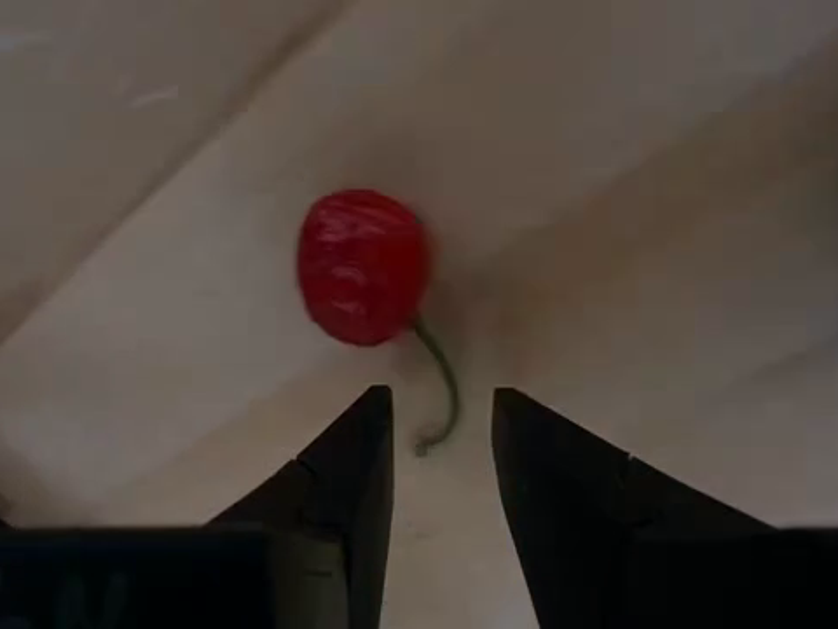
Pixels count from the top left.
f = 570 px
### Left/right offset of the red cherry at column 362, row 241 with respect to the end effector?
Should be 1.5 cm left.

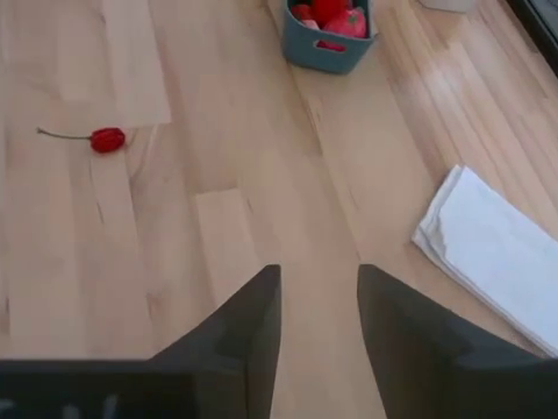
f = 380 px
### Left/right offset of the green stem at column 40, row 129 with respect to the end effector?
Should be 22.9 cm left.

